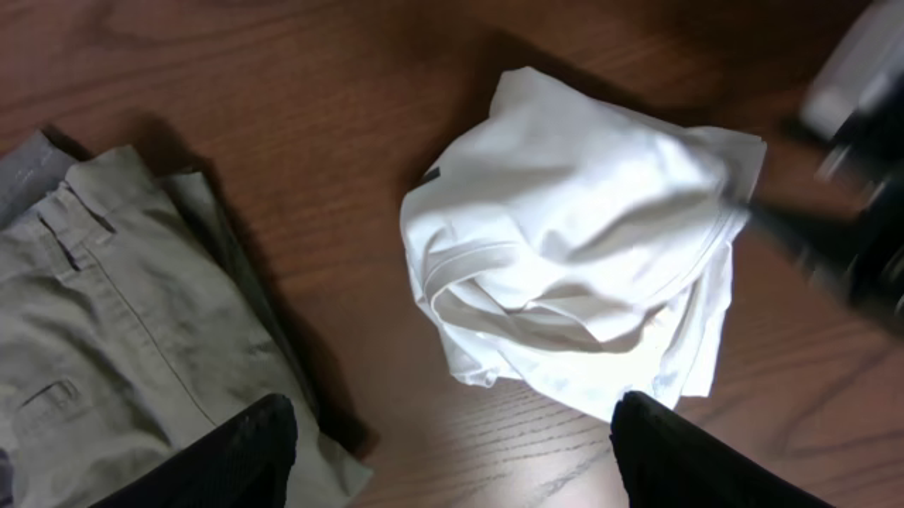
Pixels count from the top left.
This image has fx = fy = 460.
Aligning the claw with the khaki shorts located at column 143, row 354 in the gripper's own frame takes 0.188 metres left and 0.104 metres down.
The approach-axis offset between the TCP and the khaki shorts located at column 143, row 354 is 0.149 metres.
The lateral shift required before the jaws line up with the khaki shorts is 0.188 metres left.
